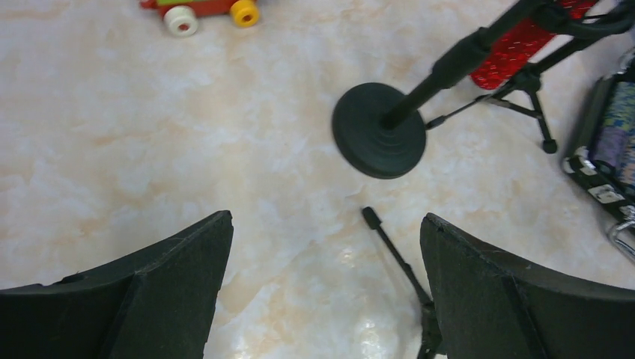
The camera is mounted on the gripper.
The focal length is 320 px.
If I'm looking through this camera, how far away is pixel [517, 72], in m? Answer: 0.362 metres
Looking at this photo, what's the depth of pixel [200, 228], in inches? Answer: 4.7 inches
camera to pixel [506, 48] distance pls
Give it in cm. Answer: 29.8 centimetres
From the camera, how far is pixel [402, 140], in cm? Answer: 34.4 centimetres
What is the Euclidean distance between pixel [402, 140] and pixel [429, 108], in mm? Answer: 80 millimetres
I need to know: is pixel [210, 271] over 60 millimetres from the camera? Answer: Yes
